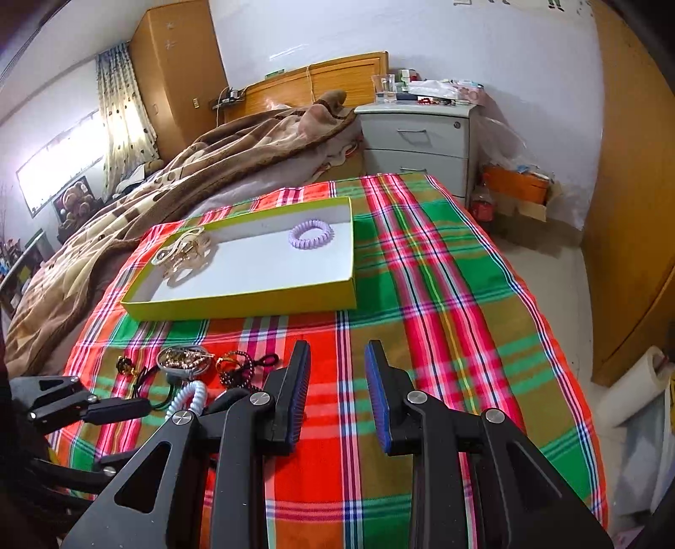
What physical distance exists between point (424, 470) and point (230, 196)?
2.255ft

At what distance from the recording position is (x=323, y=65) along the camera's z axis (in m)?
1.043

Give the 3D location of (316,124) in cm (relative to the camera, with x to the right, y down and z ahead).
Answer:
(-6.7, -56.6, 79.9)

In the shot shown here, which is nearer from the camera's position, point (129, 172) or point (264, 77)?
point (264, 77)

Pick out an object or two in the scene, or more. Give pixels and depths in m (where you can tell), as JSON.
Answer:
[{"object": "rumpled brown blanket", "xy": [236, 144], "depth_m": 0.991}, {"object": "wooden wardrobe", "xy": [177, 72]}, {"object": "wooden headboard", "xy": [312, 80], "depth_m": 1.139}, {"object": "grey bedside cabinet", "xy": [422, 139], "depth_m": 0.731}, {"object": "bed", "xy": [177, 186], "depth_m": 0.578}, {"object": "curtained window", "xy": [122, 118]}]

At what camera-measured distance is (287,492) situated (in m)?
0.118

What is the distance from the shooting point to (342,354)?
18.7cm

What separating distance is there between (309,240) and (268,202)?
0.162m

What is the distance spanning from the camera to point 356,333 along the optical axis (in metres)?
0.198

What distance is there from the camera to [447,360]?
6.58 inches

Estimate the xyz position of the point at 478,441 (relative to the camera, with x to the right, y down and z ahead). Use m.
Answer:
(0.044, 0.049, 0.061)

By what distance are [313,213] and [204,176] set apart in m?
0.498

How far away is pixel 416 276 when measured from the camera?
22.9 cm

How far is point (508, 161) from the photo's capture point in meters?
0.799

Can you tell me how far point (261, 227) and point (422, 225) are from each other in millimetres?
204

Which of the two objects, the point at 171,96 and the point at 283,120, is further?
the point at 171,96

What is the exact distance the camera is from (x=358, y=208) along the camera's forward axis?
13.42 inches

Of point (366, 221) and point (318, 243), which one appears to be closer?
point (318, 243)
